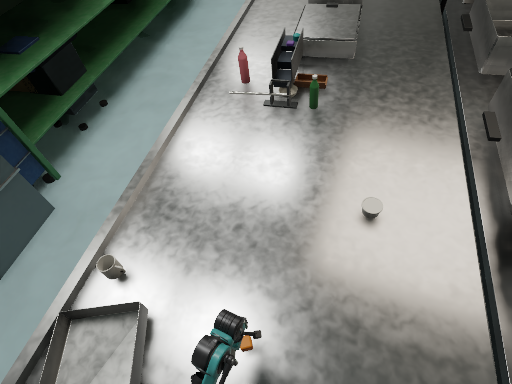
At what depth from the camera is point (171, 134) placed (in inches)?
85.26

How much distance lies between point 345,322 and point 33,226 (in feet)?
9.546

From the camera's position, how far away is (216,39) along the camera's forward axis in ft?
16.196

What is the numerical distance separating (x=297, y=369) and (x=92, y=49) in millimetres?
4416

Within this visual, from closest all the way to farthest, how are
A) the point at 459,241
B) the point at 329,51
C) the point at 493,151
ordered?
the point at 459,241 → the point at 493,151 → the point at 329,51

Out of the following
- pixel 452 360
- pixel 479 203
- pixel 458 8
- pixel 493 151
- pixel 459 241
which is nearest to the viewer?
pixel 452 360

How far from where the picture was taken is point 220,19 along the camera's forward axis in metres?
5.344

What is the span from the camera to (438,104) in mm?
2118

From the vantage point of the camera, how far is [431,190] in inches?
67.32

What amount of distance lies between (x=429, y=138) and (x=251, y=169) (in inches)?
42.73

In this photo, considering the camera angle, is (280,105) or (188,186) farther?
(280,105)

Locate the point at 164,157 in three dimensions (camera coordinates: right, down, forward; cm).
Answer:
(-58.7, -22.1, 207.1)

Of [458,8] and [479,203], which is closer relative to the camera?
[479,203]

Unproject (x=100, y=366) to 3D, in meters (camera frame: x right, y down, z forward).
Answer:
(-0.643, 0.721, 1.336)

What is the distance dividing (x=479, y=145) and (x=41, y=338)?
2637mm

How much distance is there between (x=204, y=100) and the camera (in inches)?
94.69

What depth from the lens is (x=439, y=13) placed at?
284.6cm

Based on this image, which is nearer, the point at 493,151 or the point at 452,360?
the point at 452,360

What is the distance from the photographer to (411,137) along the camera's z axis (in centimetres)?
196.1

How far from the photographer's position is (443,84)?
2.239 metres

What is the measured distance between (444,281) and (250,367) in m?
0.908

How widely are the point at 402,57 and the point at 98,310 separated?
262.4 cm

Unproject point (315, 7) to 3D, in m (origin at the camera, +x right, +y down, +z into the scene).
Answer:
(0.519, -1.609, 2.818)
